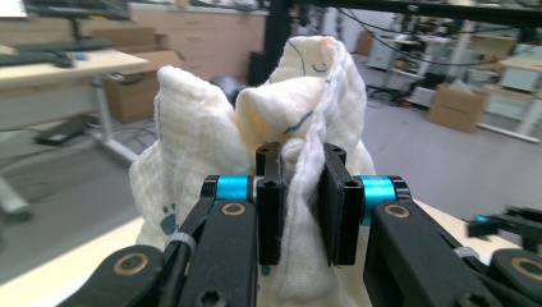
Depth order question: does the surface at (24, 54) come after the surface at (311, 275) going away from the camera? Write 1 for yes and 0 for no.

1

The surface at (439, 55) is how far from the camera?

329 cm.

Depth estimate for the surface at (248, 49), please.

The surface at (248, 49) sits about 331 cm away.

